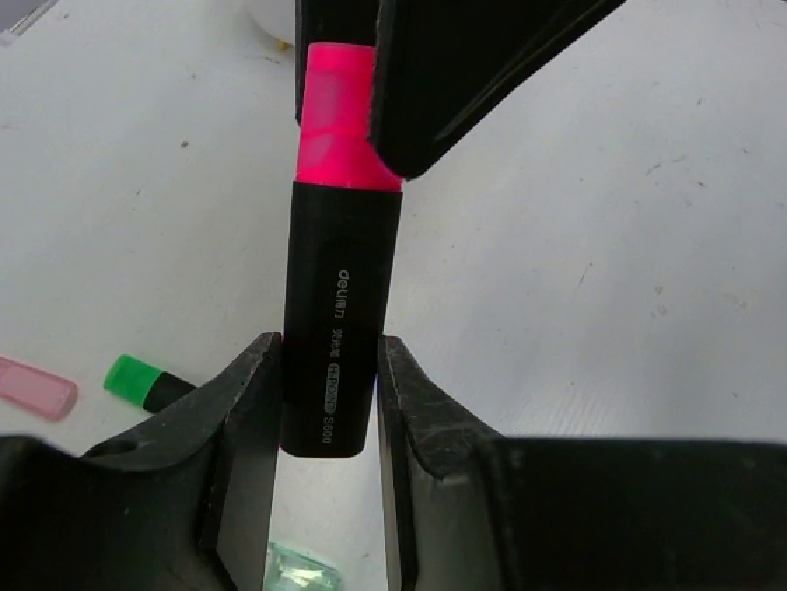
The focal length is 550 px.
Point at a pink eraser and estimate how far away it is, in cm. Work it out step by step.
Pixel: (42, 392)
Endpoints: (9, 400), (24, 365)
Size in the image = √((24 − 9)² + (400 − 365)²) = 38 px
Actual size ≈ 2.4 cm
Distance = focal length × actual size / size in the image = 550 × 2.4 / 38 = 34.7 cm
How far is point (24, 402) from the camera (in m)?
0.357
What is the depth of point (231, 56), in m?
0.488
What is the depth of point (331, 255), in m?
0.132
